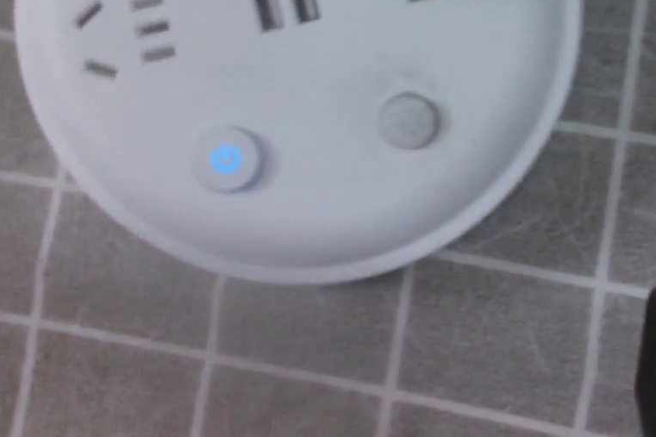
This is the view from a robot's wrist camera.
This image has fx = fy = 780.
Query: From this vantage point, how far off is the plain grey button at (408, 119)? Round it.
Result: 17 cm
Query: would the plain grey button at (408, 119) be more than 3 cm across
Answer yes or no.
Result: No
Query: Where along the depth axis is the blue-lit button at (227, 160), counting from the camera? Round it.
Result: 17 cm
